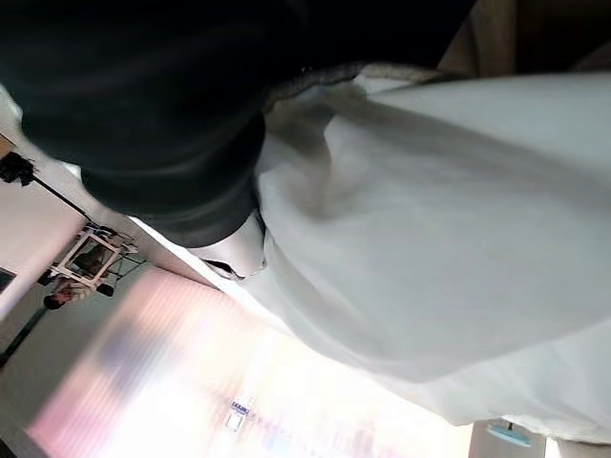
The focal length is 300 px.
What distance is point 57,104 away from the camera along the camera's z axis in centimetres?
12.1

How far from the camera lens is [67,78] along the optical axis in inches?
4.24

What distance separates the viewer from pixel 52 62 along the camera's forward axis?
0.338 feet
